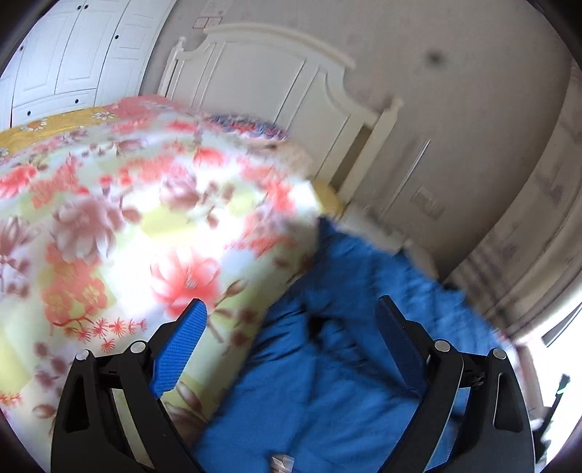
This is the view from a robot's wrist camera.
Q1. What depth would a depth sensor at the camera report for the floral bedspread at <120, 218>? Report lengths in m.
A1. Maybe 0.153 m.

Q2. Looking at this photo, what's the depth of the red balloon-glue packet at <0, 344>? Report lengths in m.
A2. I don't see the red balloon-glue packet anywhere in the frame.

